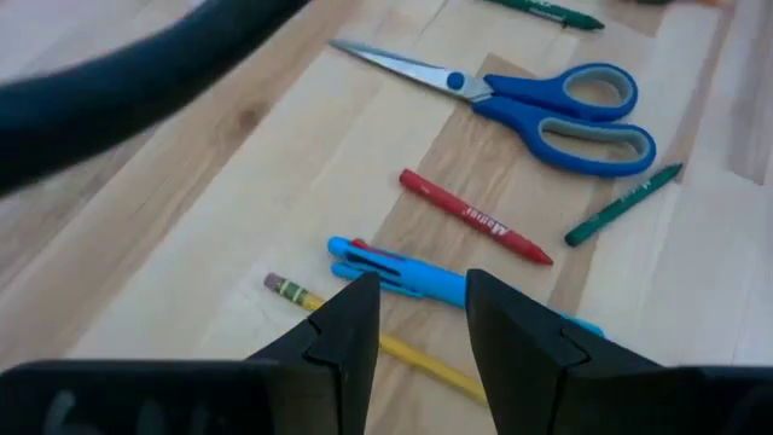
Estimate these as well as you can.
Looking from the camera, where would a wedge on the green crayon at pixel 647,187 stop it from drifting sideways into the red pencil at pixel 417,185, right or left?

left

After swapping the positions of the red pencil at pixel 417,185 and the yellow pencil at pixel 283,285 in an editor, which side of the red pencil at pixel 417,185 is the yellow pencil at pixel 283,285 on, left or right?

right

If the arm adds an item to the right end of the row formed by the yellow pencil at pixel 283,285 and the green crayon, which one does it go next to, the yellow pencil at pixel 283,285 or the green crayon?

the green crayon

